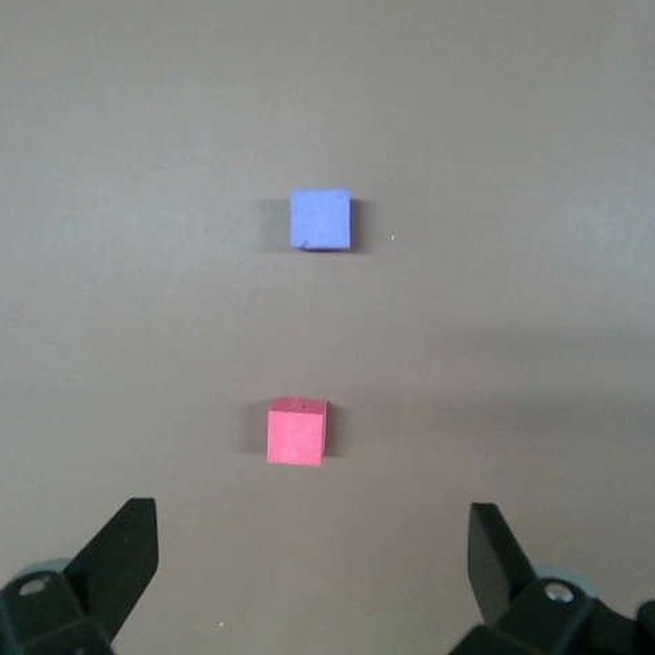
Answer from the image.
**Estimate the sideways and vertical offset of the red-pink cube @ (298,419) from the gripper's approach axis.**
4.3 cm to the left and 6.8 cm down

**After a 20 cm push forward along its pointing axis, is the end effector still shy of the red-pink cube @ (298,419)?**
yes

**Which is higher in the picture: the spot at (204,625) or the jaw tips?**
the jaw tips

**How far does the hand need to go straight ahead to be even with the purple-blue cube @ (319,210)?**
40.3 cm

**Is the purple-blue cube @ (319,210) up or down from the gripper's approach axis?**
up

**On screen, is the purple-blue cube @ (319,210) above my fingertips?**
yes

